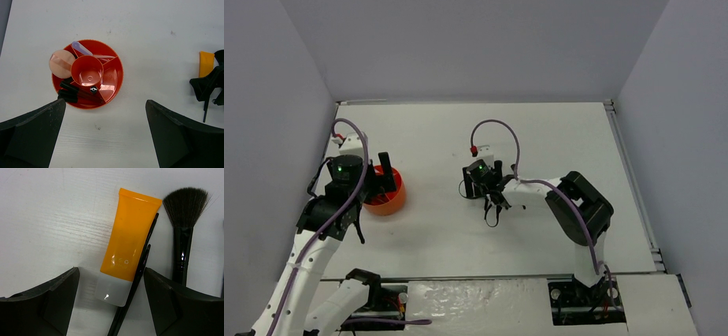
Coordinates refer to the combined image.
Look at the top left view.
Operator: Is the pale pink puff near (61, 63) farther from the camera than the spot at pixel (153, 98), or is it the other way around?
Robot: The spot at pixel (153, 98).
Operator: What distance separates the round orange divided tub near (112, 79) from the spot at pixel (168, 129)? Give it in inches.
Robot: 10.2 in.
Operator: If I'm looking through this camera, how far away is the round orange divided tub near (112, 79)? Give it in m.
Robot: 0.345 m.
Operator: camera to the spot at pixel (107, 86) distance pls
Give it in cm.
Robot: 34.4 cm.
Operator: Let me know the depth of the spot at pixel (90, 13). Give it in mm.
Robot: 399 mm.
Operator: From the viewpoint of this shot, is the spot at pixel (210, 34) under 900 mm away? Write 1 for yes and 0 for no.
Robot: 1
